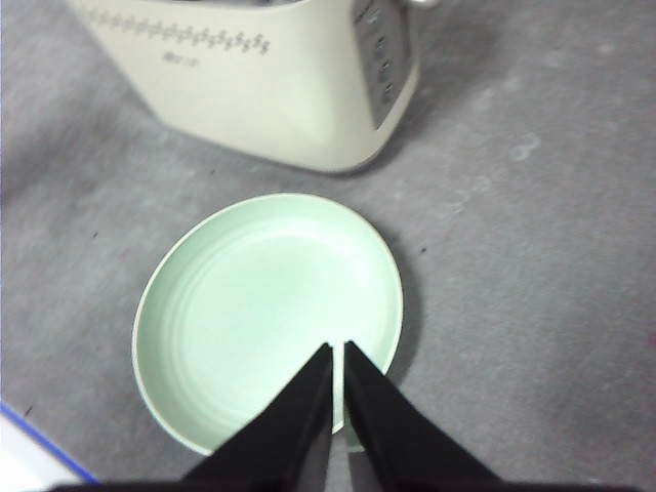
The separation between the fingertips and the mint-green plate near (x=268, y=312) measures twenty-four centimetres.
